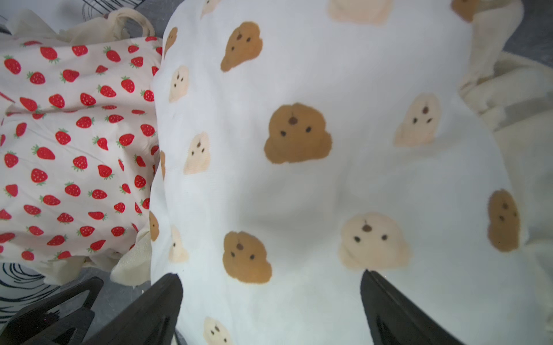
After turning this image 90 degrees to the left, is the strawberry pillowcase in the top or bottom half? bottom
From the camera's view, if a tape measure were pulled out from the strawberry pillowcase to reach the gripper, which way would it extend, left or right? right
